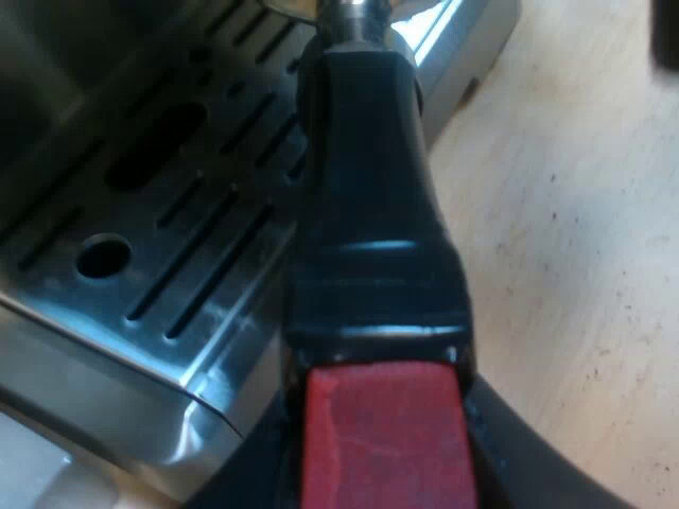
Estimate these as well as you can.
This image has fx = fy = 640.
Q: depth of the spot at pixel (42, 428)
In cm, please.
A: roughly 21.2 centimetres
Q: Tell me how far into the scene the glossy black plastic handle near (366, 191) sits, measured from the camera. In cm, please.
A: roughly 9.7 centimetres
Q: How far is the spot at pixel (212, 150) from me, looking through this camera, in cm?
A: roughly 26.7 centimetres
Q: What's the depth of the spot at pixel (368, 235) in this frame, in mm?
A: roughly 91 millimetres
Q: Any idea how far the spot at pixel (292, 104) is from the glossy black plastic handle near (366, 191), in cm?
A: roughly 19.5 centimetres
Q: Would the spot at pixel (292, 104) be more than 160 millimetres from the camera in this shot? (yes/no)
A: yes
